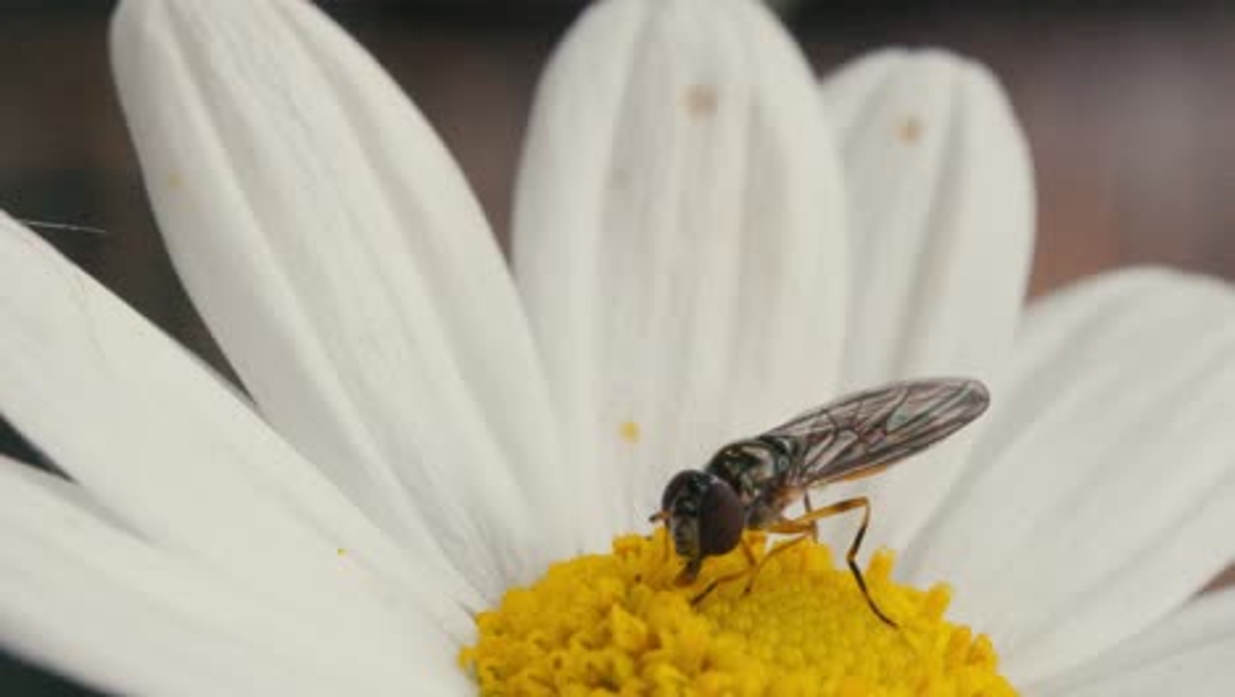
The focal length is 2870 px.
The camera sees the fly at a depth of 2.6 inches.
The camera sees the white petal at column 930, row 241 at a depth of 3.1 inches.
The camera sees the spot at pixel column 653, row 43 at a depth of 3.0 inches.
